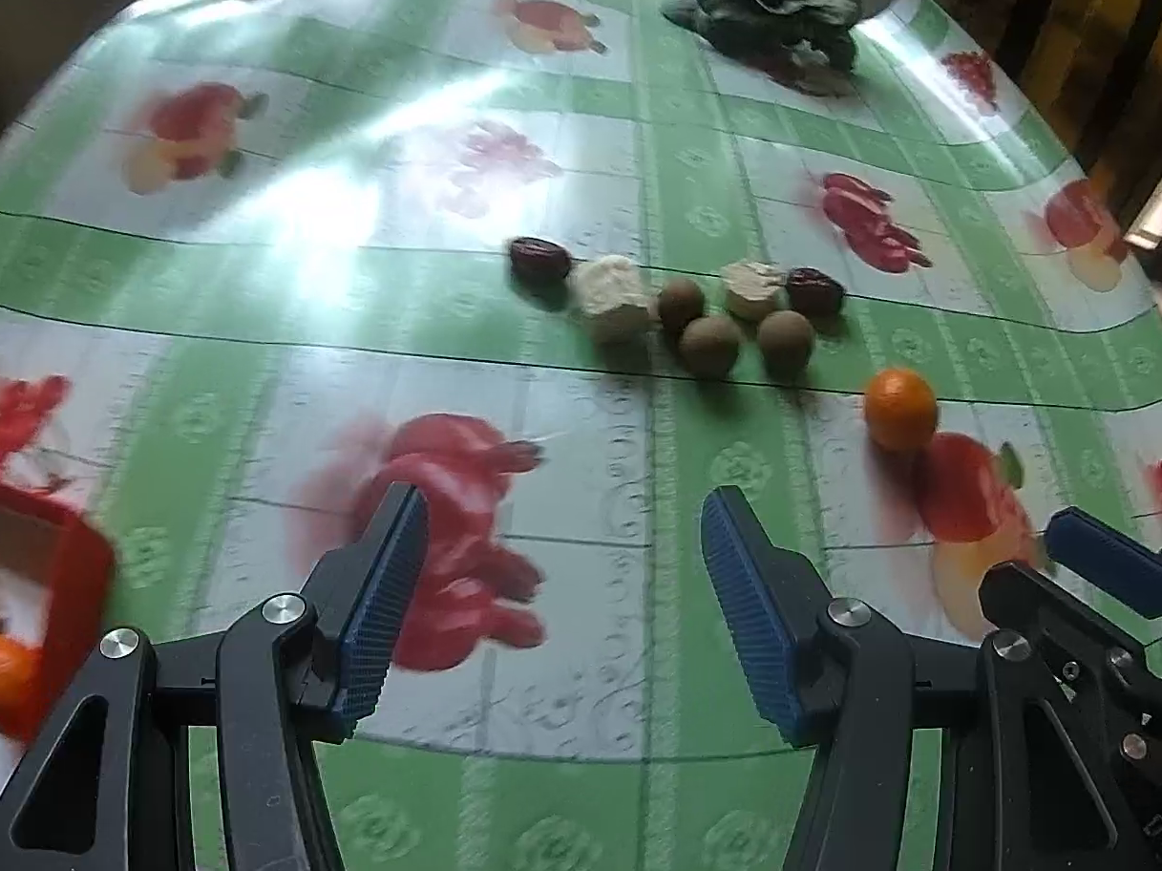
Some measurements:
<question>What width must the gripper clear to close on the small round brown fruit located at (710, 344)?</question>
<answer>The small round brown fruit located at (710, 344) is approximately 2.2 centimeters in width.</answer>
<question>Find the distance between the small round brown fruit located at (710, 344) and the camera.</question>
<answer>From the look of it, the small round brown fruit located at (710, 344) is 21.2 centimeters from the camera.</answer>
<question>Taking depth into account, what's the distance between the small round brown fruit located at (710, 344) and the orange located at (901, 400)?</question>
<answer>Measured point to point, the small round brown fruit located at (710, 344) and the orange located at (901, 400) are 7.7 centimeters apart.</answer>
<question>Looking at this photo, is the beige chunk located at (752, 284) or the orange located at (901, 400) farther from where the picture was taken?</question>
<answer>Comparing how far the beige chunk located at (752, 284) and the orange located at (901, 400) are from the camera, the farther is the beige chunk.</answer>
